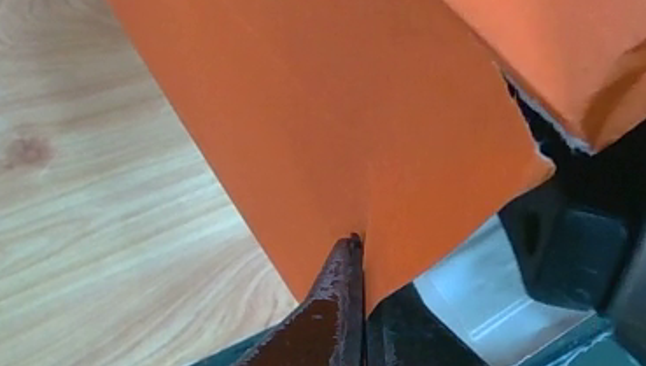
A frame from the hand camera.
Question: What's the range from the camera to point column 30, row 158 (mm)?
Answer: 307 mm.

Question: Depth reading at point column 83, row 183 (mm)?
Answer: 317 mm.

Question: How far is point column 541, row 235 from me, looking through this camera (mm)?
Answer: 124 mm.

Question: Can you estimate how far point column 76, row 167 is from point column 91, row 359 (mm)?
Answer: 84 mm.

